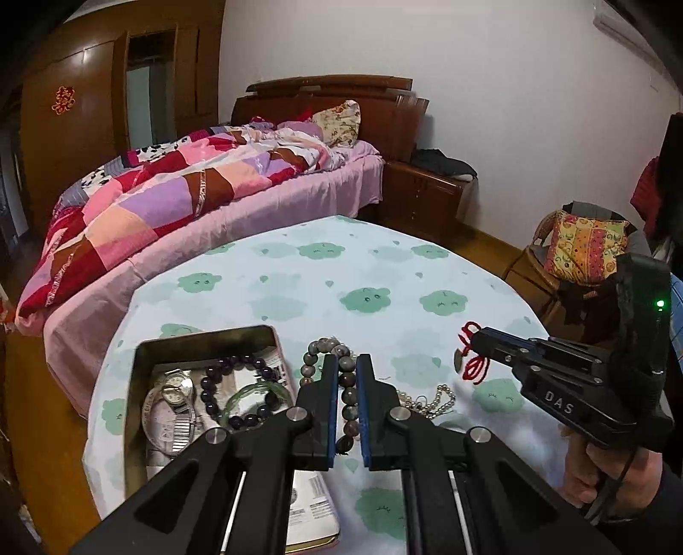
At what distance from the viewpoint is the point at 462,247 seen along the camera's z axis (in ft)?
5.46

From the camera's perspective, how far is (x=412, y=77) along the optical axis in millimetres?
1341

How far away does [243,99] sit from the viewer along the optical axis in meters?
2.06

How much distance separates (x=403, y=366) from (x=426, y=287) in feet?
0.45

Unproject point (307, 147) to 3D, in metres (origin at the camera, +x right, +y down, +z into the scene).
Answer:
(-0.199, -0.784, 1.240)

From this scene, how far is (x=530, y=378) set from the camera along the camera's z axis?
0.396 feet

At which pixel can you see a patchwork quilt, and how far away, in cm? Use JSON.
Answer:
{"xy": [179, 200], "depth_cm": 72.4}

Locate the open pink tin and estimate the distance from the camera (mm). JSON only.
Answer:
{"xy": [139, 384], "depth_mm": 180}

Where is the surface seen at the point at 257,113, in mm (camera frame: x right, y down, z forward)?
(-835, -1730, 1984)

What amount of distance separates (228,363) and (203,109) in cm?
360.4

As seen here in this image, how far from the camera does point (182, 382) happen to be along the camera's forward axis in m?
0.21

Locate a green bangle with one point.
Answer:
(255, 388)

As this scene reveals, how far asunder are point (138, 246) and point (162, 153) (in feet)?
4.42

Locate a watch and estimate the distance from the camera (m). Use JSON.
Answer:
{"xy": [173, 386], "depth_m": 0.199}

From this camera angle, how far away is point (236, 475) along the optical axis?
0.06 metres

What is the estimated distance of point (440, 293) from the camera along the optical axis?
354mm

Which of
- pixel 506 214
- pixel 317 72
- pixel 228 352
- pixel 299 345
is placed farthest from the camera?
pixel 317 72

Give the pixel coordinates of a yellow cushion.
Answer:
(585, 247)

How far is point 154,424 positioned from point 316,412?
0.691ft

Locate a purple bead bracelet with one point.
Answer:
(213, 386)

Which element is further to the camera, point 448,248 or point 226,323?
point 448,248

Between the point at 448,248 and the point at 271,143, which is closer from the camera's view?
the point at 271,143

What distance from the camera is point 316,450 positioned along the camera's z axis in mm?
68
